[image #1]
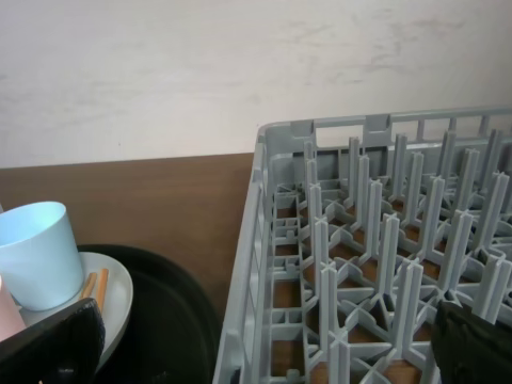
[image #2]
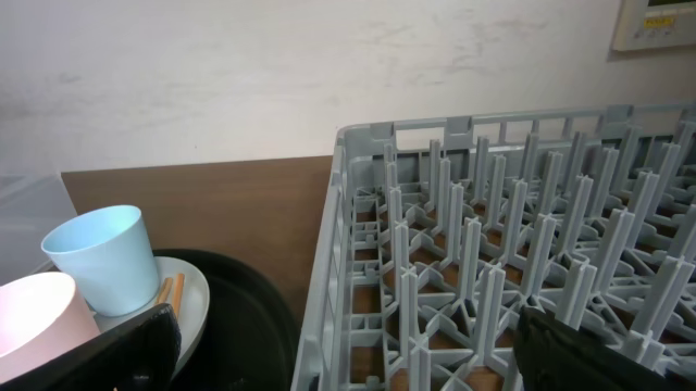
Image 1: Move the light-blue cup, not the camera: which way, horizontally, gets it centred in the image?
right
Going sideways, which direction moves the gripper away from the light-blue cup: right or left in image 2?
right
